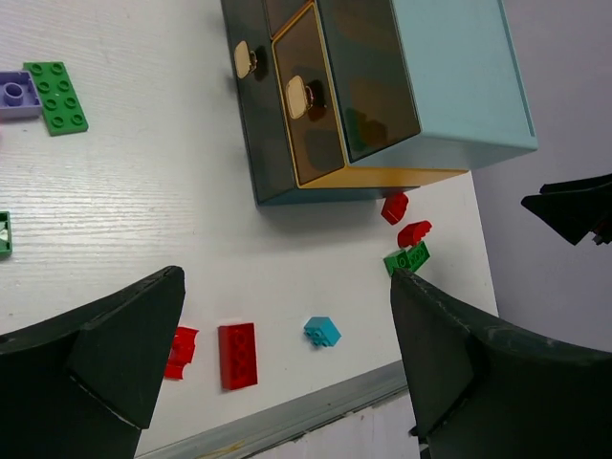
If the purple lego at (x=20, y=100) drifted to the right in the image, would it gain clearance from the light blue brick at (x=321, y=332)?
no
To carry the purple lego at (x=20, y=100) over to the light blue brick at (x=321, y=332), should the arm head toward the left side of the frame?
no
